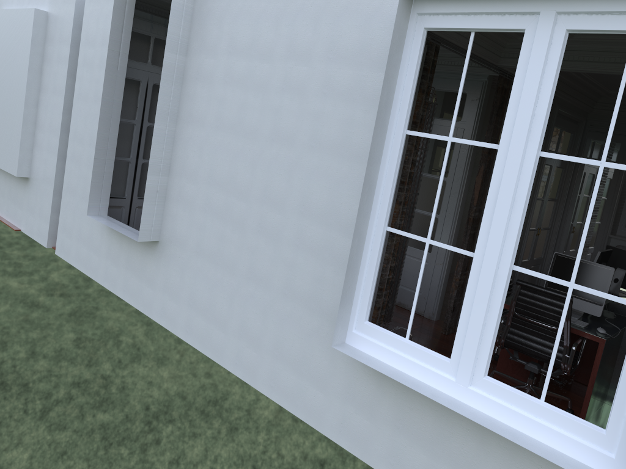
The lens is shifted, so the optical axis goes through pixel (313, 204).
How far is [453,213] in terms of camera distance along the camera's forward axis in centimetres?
599

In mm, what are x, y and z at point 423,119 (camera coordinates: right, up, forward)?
(942, 720, 4620)

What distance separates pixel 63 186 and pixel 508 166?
16.5 ft

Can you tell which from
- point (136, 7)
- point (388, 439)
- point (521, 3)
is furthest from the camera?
point (136, 7)

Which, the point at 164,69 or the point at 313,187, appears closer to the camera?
the point at 313,187

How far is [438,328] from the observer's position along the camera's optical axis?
590cm

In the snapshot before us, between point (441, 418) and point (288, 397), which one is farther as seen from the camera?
point (288, 397)

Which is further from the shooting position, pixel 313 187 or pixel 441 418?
pixel 313 187

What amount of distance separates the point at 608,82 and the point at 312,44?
427 centimetres

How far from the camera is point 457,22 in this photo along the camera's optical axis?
2762 mm

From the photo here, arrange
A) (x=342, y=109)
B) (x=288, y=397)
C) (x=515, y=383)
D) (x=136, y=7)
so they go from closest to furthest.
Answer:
(x=342, y=109) → (x=288, y=397) → (x=515, y=383) → (x=136, y=7)

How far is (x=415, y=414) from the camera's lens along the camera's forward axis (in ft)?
9.90

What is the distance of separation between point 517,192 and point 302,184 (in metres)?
1.49

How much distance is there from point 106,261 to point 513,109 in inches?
165

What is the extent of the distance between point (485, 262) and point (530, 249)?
5.07m

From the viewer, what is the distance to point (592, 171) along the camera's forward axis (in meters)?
8.46

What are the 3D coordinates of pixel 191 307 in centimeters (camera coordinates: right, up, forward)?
(-99, -84, 441)

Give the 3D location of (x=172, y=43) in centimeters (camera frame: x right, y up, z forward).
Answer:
(-114, 131, 440)

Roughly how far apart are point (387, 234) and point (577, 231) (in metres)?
5.39

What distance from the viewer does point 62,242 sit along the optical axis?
5998 mm

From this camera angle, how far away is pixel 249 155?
3.98m

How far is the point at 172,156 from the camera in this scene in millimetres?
4625

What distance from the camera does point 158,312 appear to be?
4723 mm
